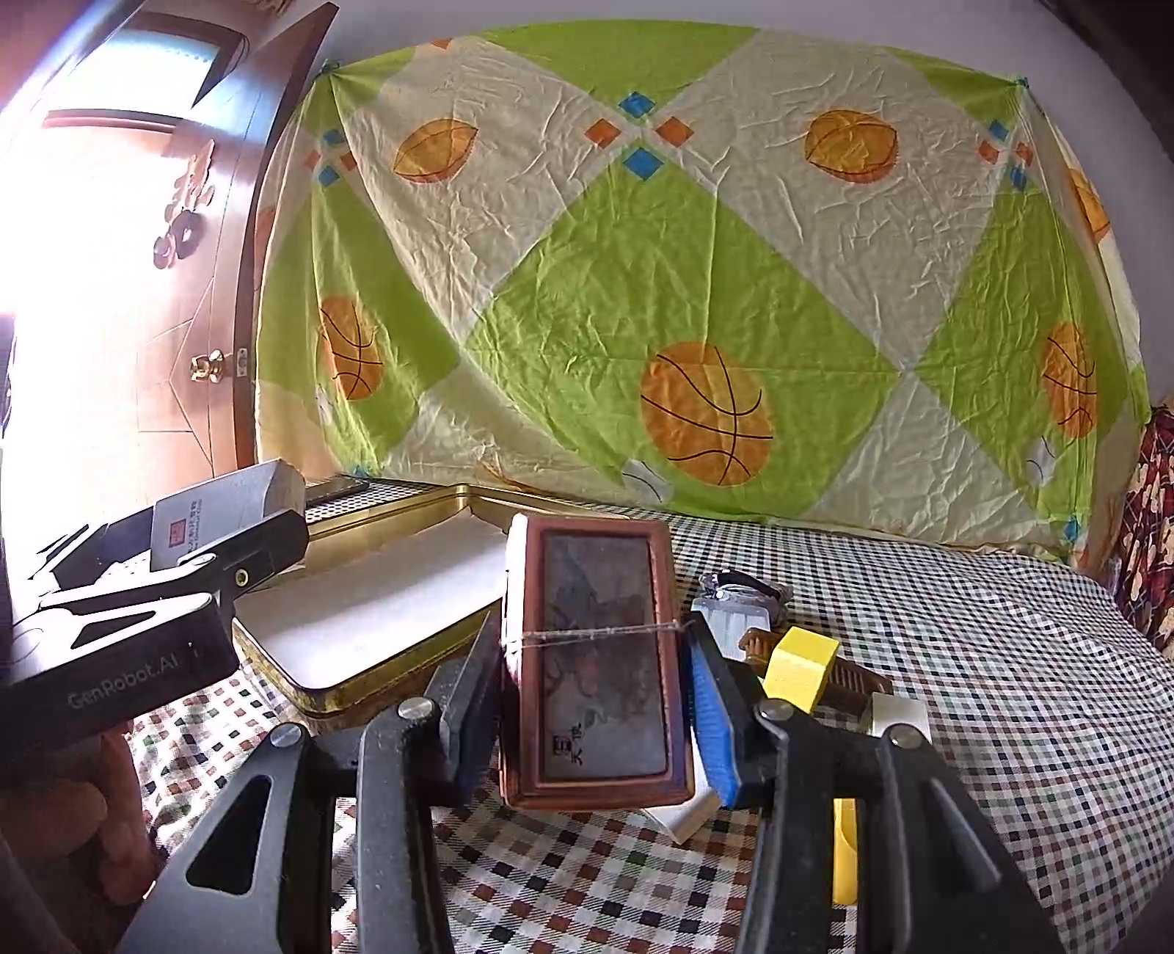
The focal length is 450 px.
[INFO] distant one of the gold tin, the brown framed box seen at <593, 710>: gold tin
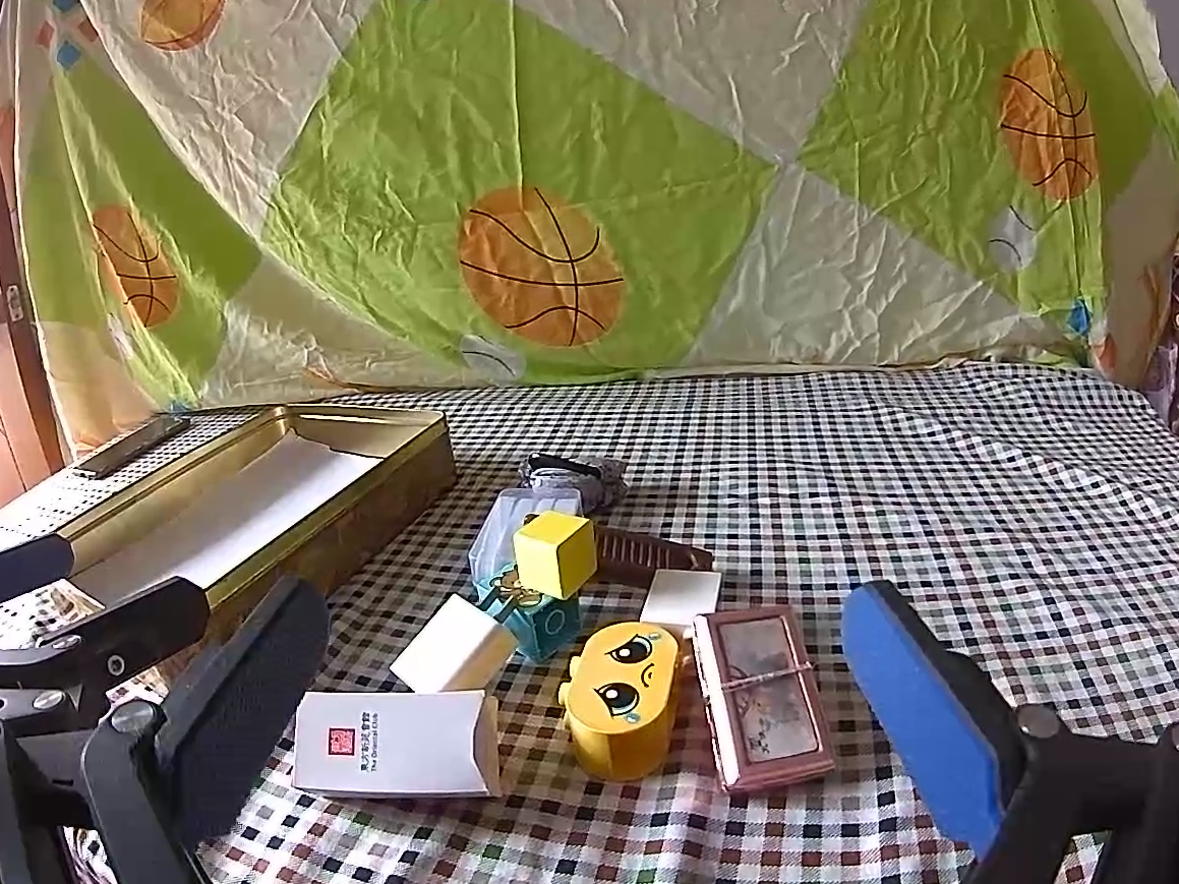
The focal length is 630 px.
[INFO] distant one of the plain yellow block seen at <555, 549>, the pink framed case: plain yellow block
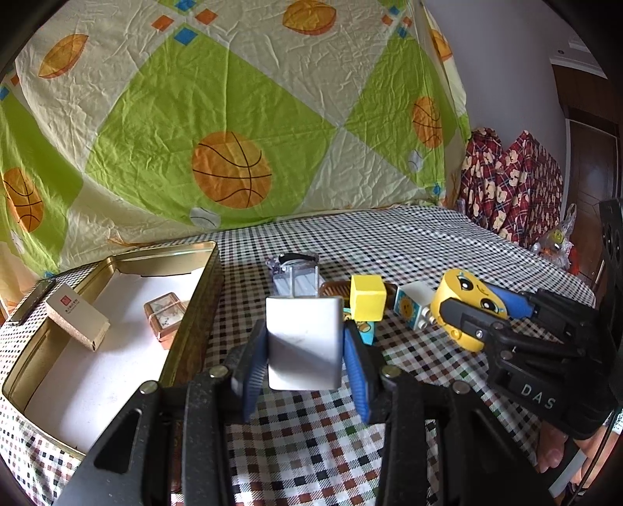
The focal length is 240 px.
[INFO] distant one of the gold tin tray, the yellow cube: gold tin tray
